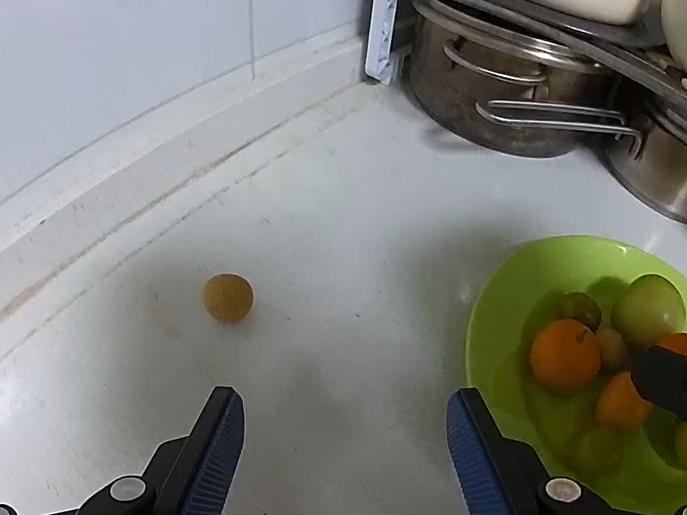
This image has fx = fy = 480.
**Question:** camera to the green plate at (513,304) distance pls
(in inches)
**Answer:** roughly 11 in

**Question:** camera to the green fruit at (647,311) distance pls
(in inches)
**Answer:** roughly 9 in

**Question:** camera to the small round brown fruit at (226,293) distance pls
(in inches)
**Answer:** roughly 11 in

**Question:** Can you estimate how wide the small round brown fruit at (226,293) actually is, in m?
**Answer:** roughly 0.03 m

